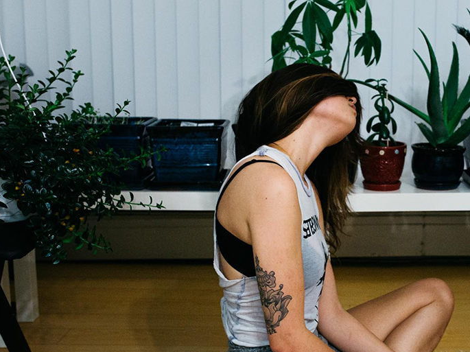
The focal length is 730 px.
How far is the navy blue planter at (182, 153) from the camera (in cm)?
245.1
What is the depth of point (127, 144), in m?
2.395
